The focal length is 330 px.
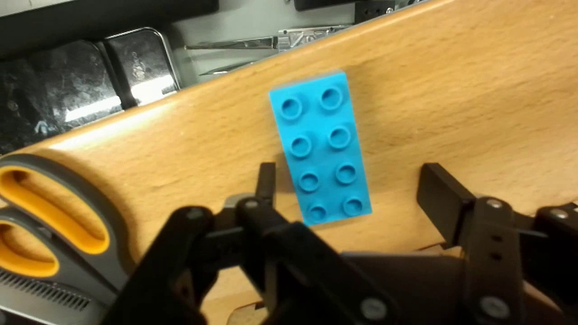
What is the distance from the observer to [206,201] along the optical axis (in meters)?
0.184

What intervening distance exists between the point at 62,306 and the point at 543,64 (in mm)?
283

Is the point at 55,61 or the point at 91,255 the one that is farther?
the point at 55,61

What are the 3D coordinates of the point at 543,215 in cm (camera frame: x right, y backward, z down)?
(8.5, -11.2, 1.8)

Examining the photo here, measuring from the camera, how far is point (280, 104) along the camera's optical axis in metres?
0.145

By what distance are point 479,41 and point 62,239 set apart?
243mm

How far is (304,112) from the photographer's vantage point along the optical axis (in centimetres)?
14.7

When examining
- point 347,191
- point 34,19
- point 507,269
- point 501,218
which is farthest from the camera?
point 34,19

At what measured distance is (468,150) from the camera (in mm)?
168

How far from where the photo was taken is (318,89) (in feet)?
0.470

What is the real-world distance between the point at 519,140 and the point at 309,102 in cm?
10.9

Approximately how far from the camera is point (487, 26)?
5.81 inches

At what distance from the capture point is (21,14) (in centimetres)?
28.1

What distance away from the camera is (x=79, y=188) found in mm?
178

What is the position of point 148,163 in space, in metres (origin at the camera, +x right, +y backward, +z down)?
(-0.076, -0.178, 0.000)

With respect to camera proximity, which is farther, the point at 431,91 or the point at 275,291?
the point at 431,91

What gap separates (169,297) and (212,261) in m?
0.037

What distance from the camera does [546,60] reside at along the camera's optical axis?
151 millimetres

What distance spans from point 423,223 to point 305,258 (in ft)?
0.397

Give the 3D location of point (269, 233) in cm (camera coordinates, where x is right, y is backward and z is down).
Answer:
(-0.6, -9.6, 2.0)

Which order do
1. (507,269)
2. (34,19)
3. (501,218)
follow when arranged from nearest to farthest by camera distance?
(507,269) < (501,218) < (34,19)

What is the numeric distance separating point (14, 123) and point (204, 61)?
197 millimetres
